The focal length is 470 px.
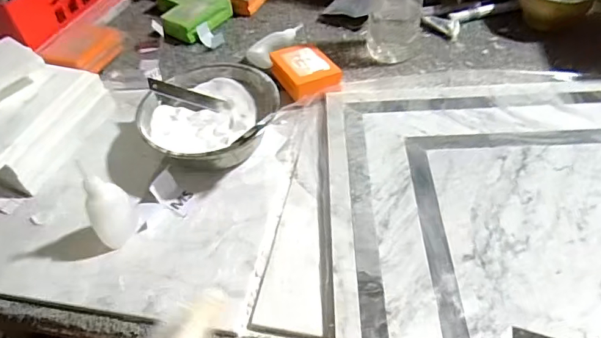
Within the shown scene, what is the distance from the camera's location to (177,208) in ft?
1.526

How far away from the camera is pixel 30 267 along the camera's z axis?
0.435m

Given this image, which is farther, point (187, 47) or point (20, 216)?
point (187, 47)

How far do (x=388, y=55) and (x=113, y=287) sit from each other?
43.7 centimetres

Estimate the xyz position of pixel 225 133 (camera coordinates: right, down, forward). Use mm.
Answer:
(-79, -38, 500)

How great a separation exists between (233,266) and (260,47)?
1.076ft

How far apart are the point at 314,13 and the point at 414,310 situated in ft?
1.616

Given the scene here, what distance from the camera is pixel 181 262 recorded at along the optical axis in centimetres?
42.5

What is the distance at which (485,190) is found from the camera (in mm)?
441

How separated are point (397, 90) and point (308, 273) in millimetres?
261

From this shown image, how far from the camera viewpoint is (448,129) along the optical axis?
1.632 feet

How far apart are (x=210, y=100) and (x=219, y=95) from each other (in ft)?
0.042

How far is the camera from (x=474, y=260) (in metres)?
0.393

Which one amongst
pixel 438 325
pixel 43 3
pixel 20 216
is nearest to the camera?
pixel 438 325

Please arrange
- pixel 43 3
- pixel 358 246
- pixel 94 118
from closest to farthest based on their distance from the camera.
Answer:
1. pixel 358 246
2. pixel 94 118
3. pixel 43 3

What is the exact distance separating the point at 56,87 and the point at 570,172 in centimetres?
53.6

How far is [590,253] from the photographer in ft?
1.276

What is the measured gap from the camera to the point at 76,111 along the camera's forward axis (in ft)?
1.702

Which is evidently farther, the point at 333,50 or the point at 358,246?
the point at 333,50

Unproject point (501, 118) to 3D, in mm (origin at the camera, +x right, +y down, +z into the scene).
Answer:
(214, -54, 502)

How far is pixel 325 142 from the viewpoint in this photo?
1.664ft

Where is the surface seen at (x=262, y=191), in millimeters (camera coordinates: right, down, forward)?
(-38, 22, 474)

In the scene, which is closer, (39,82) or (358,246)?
(358,246)
